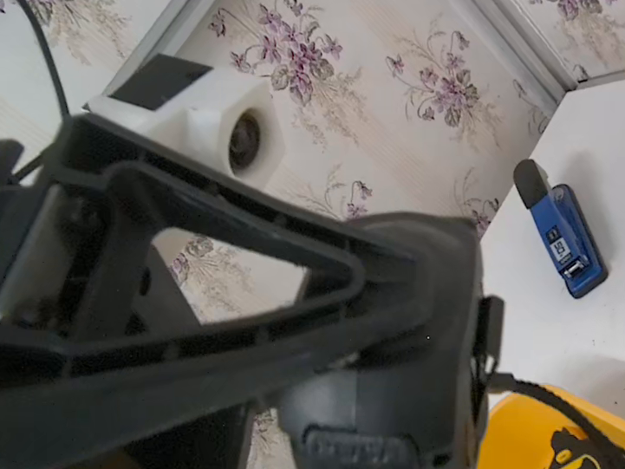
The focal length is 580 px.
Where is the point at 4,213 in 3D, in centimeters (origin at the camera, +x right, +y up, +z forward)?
(-6.0, 0.3, 12.8)

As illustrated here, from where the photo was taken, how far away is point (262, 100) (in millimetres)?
208

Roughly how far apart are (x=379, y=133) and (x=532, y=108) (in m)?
0.238

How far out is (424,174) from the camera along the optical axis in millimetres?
729

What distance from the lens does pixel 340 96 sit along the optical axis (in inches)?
27.13

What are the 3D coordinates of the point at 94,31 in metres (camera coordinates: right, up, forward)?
(-0.201, 0.177, 0.612)

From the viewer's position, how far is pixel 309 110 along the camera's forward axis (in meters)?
0.679

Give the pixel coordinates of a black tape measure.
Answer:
(374,454)

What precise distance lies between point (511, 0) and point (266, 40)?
30.8cm

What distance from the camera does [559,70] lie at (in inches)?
29.35

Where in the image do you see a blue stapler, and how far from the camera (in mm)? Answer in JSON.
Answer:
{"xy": [565, 237], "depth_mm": 476}

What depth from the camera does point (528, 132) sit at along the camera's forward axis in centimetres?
78.0

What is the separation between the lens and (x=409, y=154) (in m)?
0.721

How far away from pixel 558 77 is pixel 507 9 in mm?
112

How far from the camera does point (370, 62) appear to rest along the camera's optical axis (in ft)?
2.299

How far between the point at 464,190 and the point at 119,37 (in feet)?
1.391
